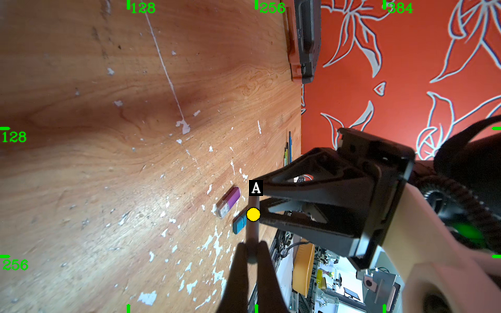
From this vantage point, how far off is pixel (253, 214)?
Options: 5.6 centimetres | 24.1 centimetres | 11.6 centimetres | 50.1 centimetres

11.6 centimetres

